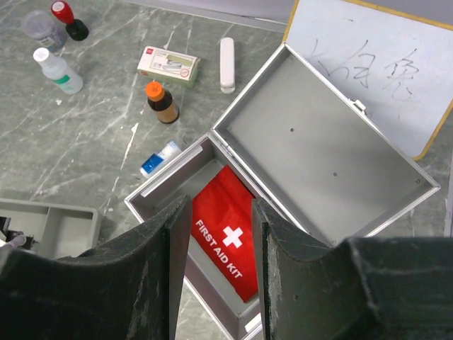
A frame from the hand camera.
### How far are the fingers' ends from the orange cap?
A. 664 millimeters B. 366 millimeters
B. 366 millimeters

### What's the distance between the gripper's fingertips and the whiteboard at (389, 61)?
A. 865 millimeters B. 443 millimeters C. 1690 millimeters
B. 443 millimeters

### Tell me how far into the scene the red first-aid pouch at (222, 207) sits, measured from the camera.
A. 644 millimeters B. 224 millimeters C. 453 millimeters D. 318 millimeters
C. 453 millimeters

